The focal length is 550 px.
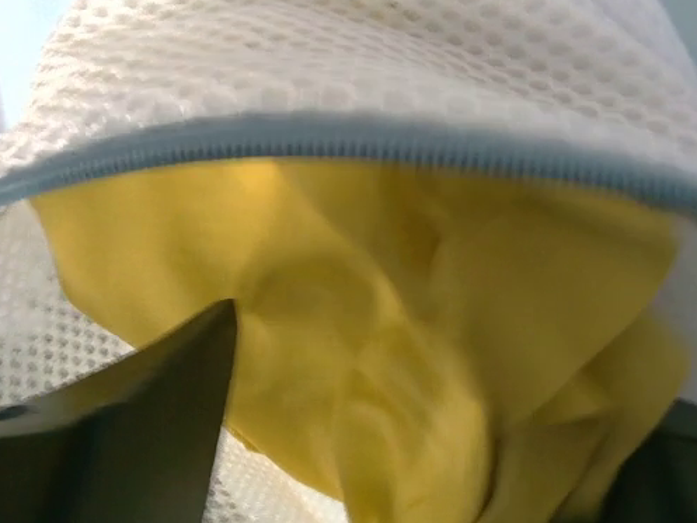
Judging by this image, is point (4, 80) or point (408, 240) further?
point (4, 80)

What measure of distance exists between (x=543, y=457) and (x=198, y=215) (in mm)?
90

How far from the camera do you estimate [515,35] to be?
0.090 m

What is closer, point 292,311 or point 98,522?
point 98,522

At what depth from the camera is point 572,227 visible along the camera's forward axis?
0.088 m

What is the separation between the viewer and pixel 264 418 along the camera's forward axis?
13.3 cm

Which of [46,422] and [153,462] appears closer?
[46,422]

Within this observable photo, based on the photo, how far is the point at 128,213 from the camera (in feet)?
0.451

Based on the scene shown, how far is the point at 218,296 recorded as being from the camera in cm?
13.5

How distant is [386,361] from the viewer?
0.343 feet

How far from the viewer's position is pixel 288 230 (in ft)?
0.376

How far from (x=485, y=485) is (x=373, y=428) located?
0.026 m

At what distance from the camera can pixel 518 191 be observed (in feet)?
0.299

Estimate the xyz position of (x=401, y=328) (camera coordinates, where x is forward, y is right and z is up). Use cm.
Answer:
(10.0, 0.9, -1.2)

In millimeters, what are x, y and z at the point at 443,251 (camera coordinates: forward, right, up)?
(98, 17, 2)

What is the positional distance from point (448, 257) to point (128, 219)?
84 mm
